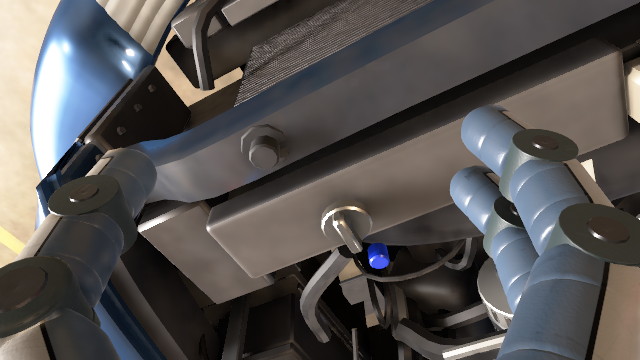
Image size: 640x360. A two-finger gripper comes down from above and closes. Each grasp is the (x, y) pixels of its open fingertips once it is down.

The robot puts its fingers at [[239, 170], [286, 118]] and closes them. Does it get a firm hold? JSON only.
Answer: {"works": true}

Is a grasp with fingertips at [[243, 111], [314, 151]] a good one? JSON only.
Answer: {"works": false, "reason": "slips"}

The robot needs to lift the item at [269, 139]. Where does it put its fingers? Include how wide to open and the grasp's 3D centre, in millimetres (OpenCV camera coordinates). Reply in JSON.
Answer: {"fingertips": [[253, 173], [282, 121]], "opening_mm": 65, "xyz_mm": [-48, -29, 384]}

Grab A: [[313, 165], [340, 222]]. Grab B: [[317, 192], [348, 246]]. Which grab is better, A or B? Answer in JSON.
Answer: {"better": "B", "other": "finger_hits_object"}

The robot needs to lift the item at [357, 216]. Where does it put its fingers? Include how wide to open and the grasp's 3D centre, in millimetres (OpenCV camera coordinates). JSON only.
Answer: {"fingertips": [[310, 221], [379, 213]], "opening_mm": 72, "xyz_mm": [26, 38, 431]}

